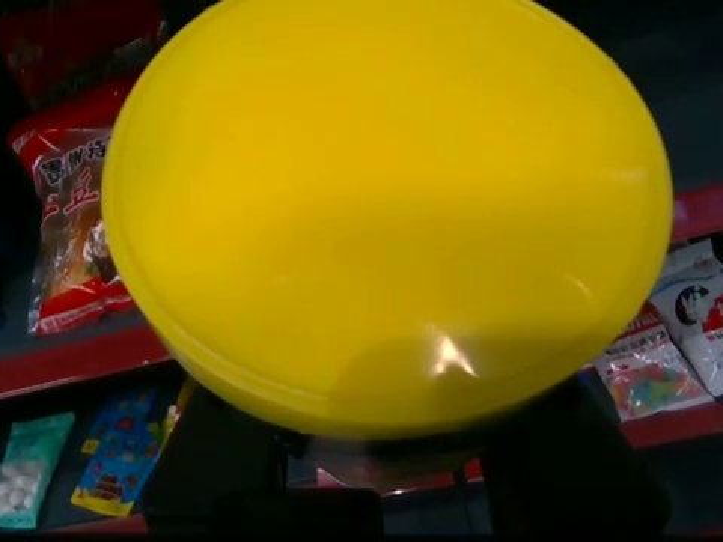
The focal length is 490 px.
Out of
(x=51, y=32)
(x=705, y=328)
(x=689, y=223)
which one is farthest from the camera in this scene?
(x=705, y=328)

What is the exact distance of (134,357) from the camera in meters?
0.471

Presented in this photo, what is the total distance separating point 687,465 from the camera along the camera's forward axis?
99.3 centimetres

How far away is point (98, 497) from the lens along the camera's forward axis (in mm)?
818

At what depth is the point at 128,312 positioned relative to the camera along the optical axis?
0.474 m

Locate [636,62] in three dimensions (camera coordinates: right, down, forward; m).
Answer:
(0.311, -0.237, 0.577)

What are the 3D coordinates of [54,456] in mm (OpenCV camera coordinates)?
(-569, 346, 872)

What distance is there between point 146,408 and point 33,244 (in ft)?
1.233

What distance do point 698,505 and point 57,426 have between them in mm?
1227

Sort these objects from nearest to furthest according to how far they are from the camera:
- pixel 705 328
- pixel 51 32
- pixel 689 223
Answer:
pixel 689 223 < pixel 51 32 < pixel 705 328

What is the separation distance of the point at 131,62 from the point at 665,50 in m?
0.613

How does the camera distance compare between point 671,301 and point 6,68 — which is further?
point 671,301

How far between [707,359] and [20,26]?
0.990 metres

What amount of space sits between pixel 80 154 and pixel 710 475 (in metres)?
1.208

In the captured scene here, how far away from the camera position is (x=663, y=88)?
53.0 cm

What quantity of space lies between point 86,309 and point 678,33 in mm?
727

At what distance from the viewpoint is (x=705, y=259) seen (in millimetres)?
794

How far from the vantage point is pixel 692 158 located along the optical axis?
44.3cm

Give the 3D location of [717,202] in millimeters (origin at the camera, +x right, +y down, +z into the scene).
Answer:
(291, -56, 417)

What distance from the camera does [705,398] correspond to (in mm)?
701

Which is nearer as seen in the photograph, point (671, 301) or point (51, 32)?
point (51, 32)

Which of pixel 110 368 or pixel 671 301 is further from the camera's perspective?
pixel 671 301

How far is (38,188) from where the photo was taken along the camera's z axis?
0.524m
